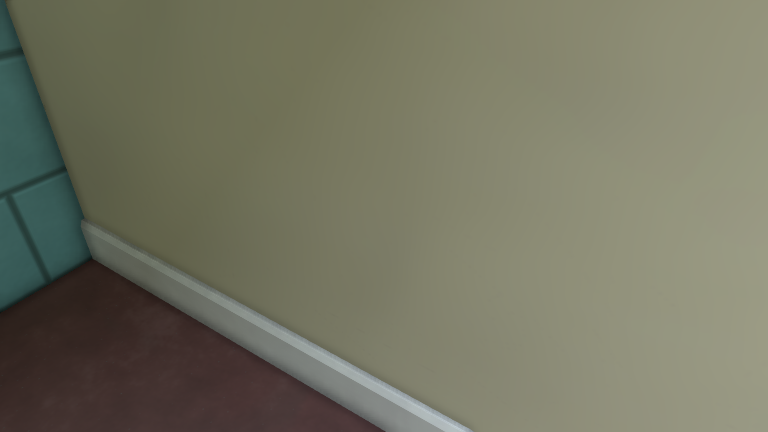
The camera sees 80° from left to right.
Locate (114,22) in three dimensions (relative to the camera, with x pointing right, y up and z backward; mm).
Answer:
(-343, 247, -586)

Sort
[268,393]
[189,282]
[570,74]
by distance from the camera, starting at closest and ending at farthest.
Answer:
[570,74] → [268,393] → [189,282]

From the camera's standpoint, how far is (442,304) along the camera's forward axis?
549 mm

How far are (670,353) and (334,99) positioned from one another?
409 mm

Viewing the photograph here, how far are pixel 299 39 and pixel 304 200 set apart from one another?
7.72 inches

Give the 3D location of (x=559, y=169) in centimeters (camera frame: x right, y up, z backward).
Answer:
(15.2, 4.0, -39.7)

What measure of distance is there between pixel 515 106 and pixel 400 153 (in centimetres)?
12.8

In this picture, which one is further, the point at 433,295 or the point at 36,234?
the point at 36,234

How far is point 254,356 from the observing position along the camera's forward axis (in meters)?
0.82

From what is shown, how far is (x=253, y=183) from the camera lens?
610mm

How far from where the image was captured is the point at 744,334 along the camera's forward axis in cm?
39.0

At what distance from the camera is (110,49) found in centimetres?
61.8

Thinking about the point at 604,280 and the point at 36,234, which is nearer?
the point at 604,280

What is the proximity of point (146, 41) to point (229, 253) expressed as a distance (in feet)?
1.05

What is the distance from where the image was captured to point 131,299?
0.90 meters

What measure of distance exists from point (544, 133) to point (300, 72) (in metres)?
0.26

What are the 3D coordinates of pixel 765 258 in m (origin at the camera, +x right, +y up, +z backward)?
(0.292, -0.033, -0.353)

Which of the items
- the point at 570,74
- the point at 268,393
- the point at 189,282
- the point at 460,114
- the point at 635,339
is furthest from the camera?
the point at 189,282

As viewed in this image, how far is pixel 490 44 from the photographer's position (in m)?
0.37

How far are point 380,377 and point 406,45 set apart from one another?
1.589 ft

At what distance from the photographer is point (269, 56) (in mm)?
491

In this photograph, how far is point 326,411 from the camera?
75.1 cm

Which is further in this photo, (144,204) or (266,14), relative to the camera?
(144,204)
